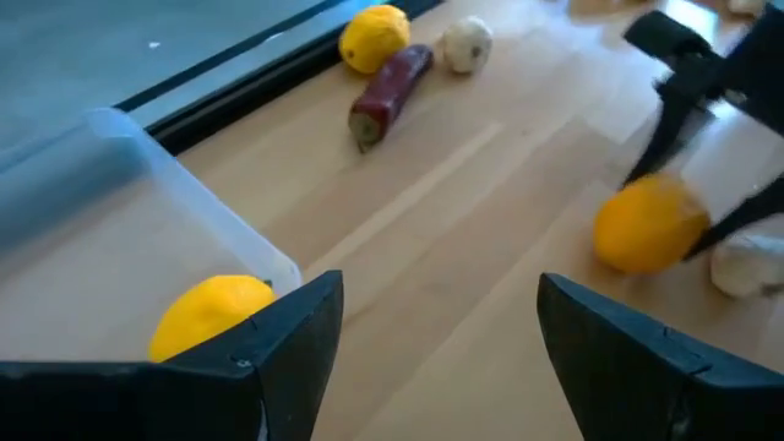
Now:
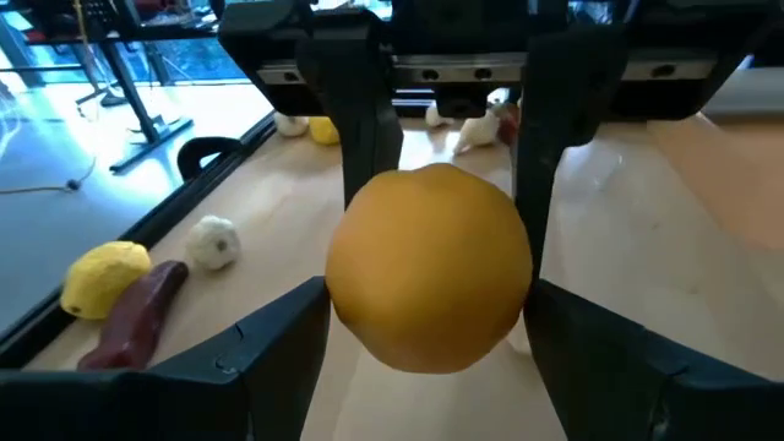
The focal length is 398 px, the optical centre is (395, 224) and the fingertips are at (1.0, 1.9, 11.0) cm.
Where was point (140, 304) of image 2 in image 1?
[403, 74]
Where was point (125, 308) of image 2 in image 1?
[389, 72]
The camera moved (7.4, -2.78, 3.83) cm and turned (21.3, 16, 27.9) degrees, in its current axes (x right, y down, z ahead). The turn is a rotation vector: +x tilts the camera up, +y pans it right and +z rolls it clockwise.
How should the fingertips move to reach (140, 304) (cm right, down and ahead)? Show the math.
Same point in image 1: (403, 74)
Lens distortion: small
With the camera's turn undone = (403, 74) rotated by (-21.3, -16, -27.9) degrees = (259, 261)
Parallax in x = 259 - 140 = 119 px
Pixels from centre = 259 - 395 = -136 px
Depth = (focal length · move right - pixels from centre · move ahead) / parallax = (398 · 7.4 - (-136) · 3.83) / 119 = (2945.2 - (-520.88)) / 119 = 3466.08 / 119 = 29.1 cm
Right of the camera ≈ -18.9 cm
Down from the camera ≈ 5.9 cm
Offset = (right, down, depth) - fingertips = (-18.9, 5.9, 29.1) - (1.0, 1.9, 11.0) = (-19.9, 4.0, 18.1) cm
Would closing now pinch that exact spot? no
